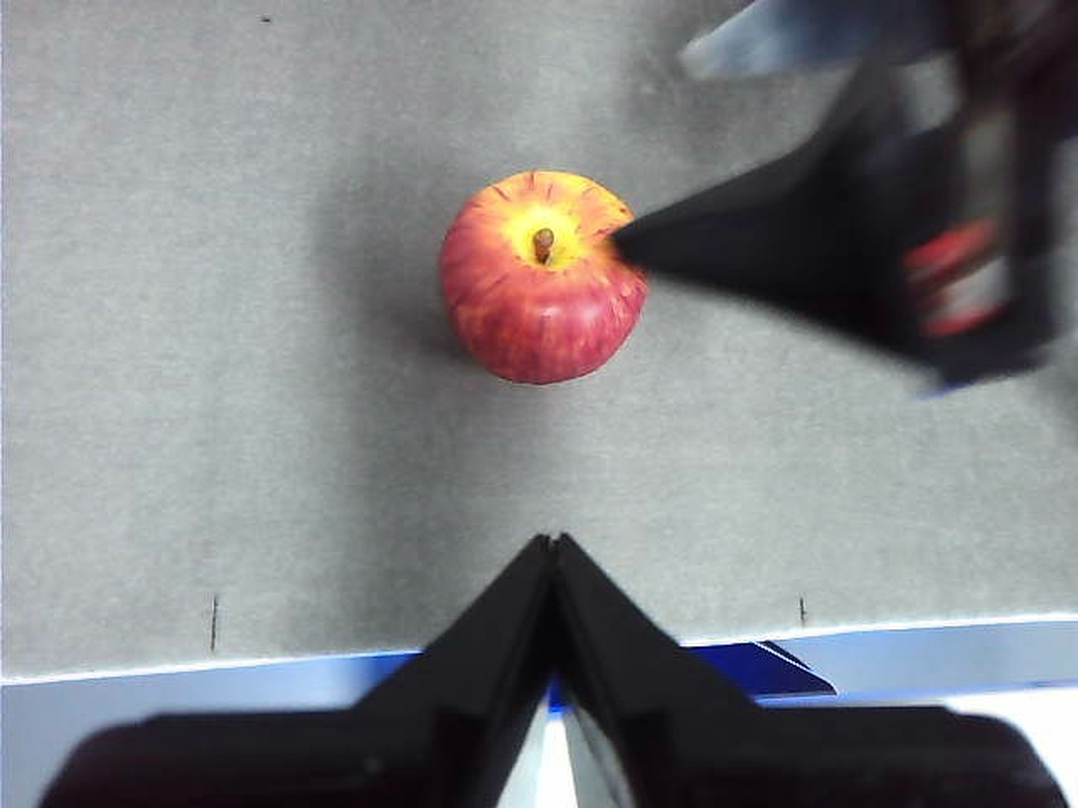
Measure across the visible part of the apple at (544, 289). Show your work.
Actual size ≈ 7.0 cm
Edges: (520, 174), (563, 379)
Size in the image = √((563 - 520)² + (379 - 174)²) = 209 px
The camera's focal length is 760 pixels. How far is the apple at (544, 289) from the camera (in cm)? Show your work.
Depth = focal length · actual size / size in the image = 760 · 7.0 / 209 = 25.5 cm
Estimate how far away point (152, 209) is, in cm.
29.2
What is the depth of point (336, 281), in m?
0.301
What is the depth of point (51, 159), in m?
0.289
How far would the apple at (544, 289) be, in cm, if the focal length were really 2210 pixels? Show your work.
Depth = focal length · actual size / size in the image = 2210 · 7.0 / 209 = 74.0 cm
